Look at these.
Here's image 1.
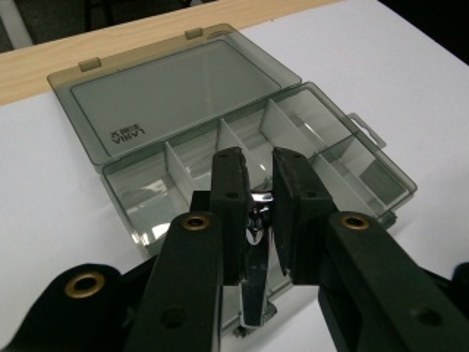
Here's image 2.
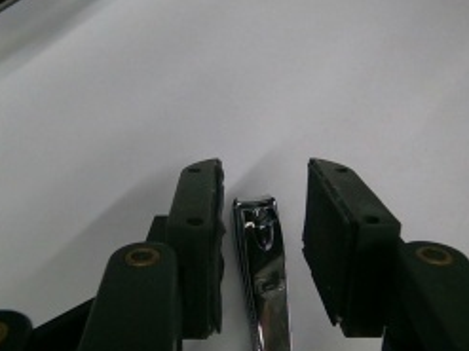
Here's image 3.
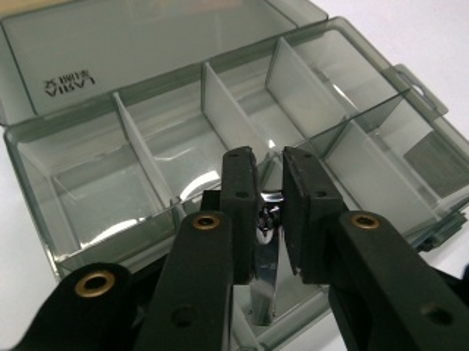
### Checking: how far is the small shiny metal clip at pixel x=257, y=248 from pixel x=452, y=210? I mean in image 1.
About 10.6 in

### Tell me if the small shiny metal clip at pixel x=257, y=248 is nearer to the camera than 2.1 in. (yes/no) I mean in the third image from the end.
No

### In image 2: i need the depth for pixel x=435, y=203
About 5.4 in

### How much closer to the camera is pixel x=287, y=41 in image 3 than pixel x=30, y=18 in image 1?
44.4 in

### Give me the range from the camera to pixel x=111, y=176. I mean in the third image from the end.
About 9.0 in

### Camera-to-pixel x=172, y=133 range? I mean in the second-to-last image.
About 4.9 in

